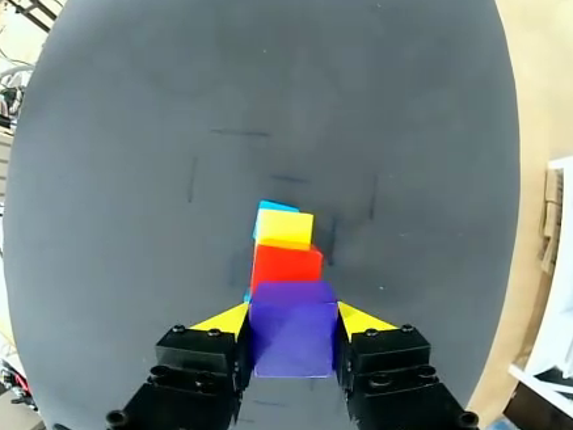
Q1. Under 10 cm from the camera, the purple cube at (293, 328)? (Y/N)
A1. Y

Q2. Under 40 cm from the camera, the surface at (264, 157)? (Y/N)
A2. Y

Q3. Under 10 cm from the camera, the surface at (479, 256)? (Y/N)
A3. N

